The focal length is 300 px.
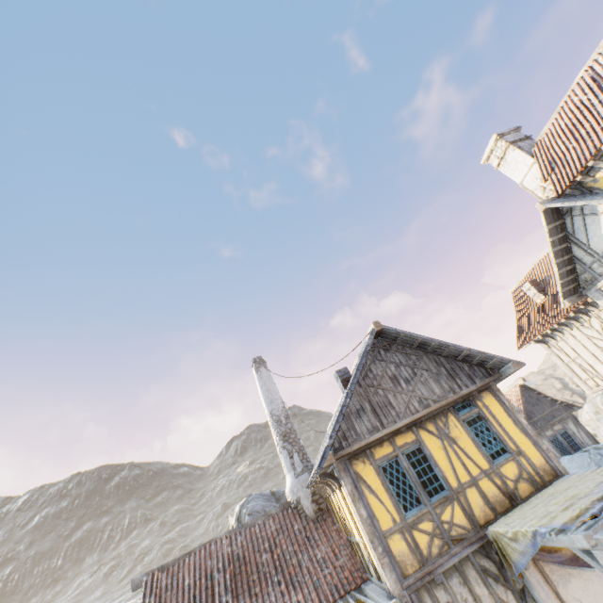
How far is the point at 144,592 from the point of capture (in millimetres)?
9992

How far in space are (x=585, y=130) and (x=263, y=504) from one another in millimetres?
23112

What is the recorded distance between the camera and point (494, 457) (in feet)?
28.1

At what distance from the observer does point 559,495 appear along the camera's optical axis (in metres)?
6.94

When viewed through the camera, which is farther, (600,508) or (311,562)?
(311,562)

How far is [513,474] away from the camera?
8320 millimetres

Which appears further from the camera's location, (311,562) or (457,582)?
(311,562)

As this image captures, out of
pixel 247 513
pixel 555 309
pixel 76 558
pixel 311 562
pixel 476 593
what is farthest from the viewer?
pixel 76 558

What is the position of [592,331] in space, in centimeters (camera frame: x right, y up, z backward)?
(1189, -121, -1233)

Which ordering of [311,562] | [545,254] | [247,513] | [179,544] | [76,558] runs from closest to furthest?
[311,562] → [545,254] → [247,513] → [179,544] → [76,558]

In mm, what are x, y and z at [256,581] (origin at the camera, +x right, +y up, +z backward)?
(-1438, -9006, -9688)

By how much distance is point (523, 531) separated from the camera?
6.24 m

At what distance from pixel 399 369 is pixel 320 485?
186 inches

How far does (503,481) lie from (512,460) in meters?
0.73

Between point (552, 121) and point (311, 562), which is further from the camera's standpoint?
point (552, 121)

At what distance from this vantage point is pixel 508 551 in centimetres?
679

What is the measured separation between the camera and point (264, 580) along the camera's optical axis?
9.64 m

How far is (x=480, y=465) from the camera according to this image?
8406mm

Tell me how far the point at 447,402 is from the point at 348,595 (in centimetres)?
611

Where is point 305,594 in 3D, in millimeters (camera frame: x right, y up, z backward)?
(126, -8700, -8938)

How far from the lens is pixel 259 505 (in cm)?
1817

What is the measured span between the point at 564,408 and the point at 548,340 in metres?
9.88

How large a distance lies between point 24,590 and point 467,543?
320 feet
